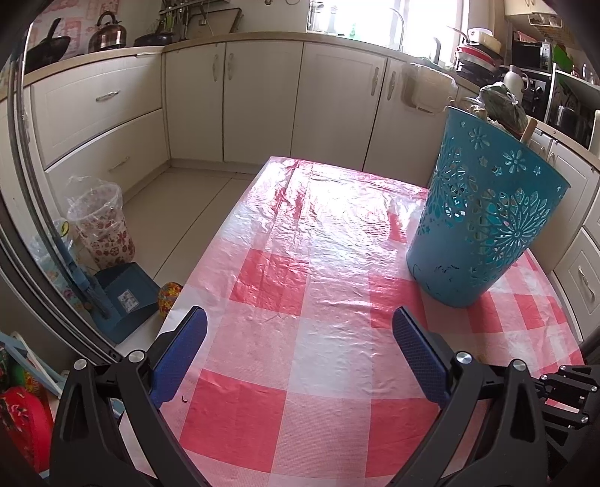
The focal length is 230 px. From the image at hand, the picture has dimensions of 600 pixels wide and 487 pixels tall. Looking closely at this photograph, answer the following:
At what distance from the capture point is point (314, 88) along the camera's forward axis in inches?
33.93

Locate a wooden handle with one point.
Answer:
[528, 129]

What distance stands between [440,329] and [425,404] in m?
0.070

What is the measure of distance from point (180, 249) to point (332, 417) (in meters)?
0.812

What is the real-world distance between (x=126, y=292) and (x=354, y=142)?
3.681 feet

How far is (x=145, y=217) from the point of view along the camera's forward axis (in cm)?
87.5

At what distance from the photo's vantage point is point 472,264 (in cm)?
14.8

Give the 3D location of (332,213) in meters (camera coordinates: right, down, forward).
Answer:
(0.039, -0.034, 0.264)

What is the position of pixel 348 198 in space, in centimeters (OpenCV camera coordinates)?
(6.6, -5.9, 29.6)

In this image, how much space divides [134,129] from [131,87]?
0.224m

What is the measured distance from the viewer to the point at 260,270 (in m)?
0.188

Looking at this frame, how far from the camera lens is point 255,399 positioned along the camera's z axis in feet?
0.369

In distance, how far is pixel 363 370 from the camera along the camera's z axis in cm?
13.5

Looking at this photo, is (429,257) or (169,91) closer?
(429,257)

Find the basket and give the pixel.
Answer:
(484,221)

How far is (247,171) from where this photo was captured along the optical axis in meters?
1.195

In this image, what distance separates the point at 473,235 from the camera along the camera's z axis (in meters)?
0.138

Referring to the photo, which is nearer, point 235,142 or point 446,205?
point 446,205

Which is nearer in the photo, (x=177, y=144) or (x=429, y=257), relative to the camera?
(x=429, y=257)
